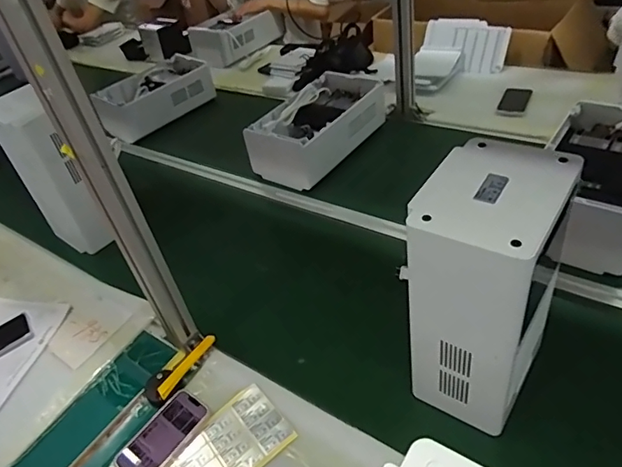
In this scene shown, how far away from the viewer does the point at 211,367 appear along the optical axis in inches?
32.92

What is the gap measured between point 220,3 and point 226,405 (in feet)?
6.421

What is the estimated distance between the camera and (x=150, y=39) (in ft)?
6.487

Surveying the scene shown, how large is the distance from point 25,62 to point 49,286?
2.216ft

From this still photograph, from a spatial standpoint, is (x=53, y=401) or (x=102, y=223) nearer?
(x=53, y=401)

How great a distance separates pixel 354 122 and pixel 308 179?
0.632 ft

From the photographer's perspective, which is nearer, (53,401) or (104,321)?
(53,401)

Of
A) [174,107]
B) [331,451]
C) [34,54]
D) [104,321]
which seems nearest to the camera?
[34,54]

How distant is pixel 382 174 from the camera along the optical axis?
135.6 centimetres

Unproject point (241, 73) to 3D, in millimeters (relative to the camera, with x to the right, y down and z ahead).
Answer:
(-265, -604, 1838)

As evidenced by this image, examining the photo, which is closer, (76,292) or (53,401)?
(53,401)

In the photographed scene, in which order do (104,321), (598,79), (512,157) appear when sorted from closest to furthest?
(512,157) < (104,321) < (598,79)

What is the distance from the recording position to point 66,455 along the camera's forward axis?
76.4 centimetres

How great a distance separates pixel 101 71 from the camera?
6.674ft

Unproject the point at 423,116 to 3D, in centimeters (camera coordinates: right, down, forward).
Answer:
(30.6, -31.9, 136.0)

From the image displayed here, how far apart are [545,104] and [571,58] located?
1.166 feet

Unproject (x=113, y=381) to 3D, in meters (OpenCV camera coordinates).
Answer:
(-0.353, 0.263, 0.859)

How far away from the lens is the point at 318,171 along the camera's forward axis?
1.199 metres

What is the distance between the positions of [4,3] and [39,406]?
2.176 ft

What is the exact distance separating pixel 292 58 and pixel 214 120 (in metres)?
0.346

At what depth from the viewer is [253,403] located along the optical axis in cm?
77.4

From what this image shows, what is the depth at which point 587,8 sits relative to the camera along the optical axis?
163.8cm

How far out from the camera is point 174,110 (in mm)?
1597
